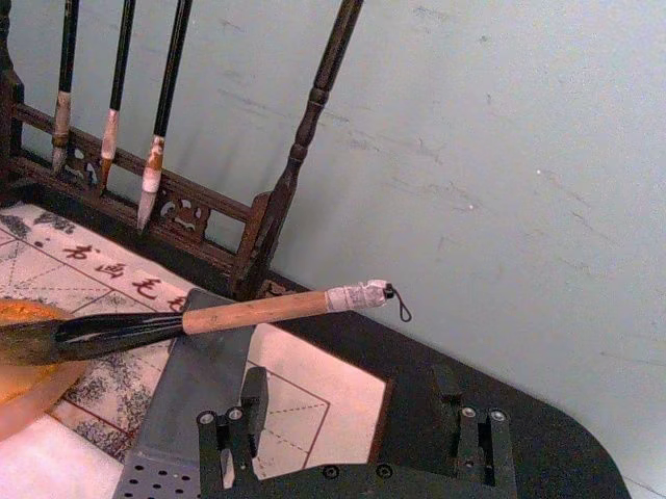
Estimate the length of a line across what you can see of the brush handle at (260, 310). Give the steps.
Real span ≈ 11.3 cm
Endpoints: (182, 322), (387, 291)
Span in pixels = √((387 - 182)² + (322 - 291)²) = 207 px
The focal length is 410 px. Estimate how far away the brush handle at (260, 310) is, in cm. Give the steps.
Distance from the camera = focal length × real span / span in pixels = 410 × 11.3 / 207 = 22.4 cm
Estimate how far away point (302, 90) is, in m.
0.388
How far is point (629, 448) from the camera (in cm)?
42.7
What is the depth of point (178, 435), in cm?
18.2
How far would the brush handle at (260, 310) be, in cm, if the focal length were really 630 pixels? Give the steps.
Distance from the camera = focal length × real span / span in pixels = 630 × 11.3 / 207 = 34.4 cm
